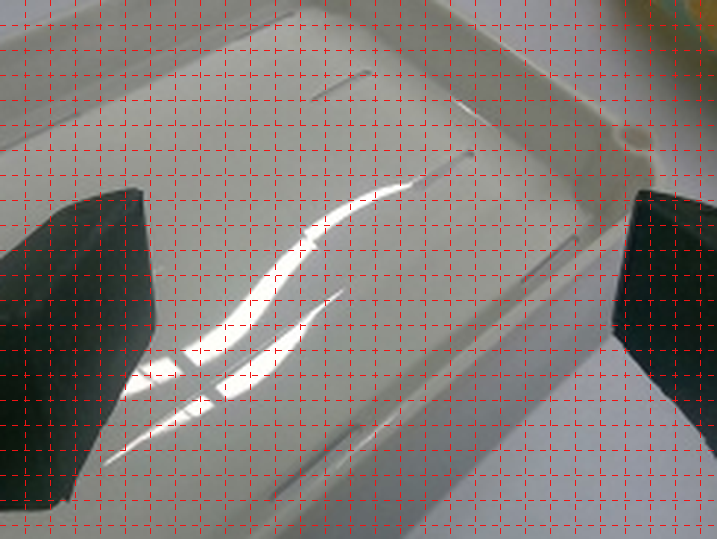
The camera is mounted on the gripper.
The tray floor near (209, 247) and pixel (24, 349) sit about six inches from each other.
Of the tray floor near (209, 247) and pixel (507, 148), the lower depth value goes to the tray floor near (209, 247).
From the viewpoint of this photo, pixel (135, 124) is ten inches away.
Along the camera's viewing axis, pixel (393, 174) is ten inches out.
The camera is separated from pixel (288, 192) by ten inches.
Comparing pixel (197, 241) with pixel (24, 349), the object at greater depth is pixel (197, 241).
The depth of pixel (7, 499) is three inches.
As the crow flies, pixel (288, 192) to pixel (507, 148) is four inches.
